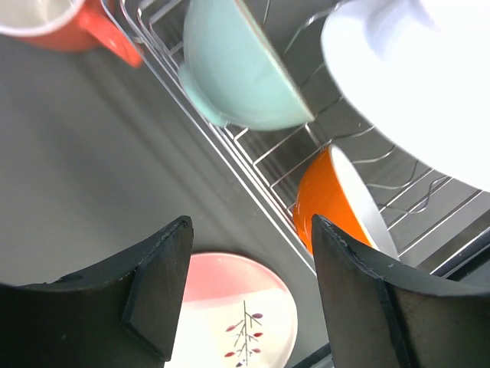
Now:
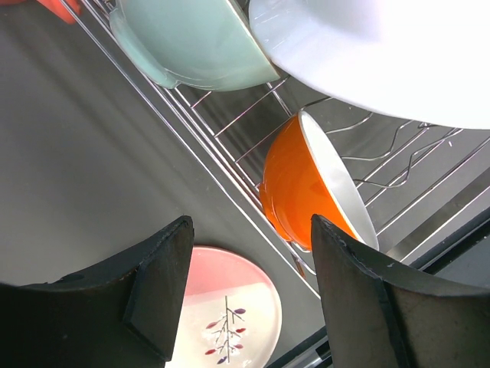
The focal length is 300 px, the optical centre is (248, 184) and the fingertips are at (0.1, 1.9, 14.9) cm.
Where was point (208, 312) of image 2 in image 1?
[227, 316]
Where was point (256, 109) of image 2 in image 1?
[290, 142]
